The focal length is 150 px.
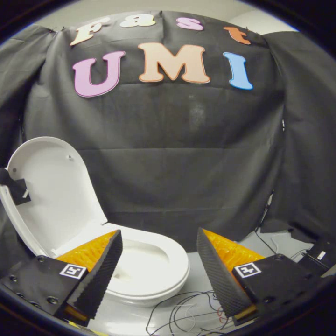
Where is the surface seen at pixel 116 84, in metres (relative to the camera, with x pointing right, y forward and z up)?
(-0.239, 0.595, 0.461)

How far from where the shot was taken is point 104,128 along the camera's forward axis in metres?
0.67

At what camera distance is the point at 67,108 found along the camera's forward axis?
608 millimetres

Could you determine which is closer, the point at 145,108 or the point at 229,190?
the point at 145,108

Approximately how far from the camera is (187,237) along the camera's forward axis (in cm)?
84.5

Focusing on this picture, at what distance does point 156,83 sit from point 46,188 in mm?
664

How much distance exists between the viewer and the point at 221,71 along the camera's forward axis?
0.61 m

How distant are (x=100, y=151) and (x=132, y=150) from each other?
16.0cm

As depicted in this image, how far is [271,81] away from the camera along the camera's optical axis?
25.89 inches

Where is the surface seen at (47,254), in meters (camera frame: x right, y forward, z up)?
(-0.341, 0.257, -0.276)

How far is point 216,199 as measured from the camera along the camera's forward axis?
0.82 m

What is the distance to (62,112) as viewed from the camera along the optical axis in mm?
608

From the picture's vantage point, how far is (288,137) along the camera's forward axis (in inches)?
31.01

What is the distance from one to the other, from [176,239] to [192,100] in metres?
0.89

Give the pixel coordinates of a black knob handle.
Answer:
(9, 181)

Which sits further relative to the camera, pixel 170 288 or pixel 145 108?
pixel 145 108

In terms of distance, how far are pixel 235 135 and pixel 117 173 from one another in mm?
658

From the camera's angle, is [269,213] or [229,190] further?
[269,213]

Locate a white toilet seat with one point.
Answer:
[159,268]
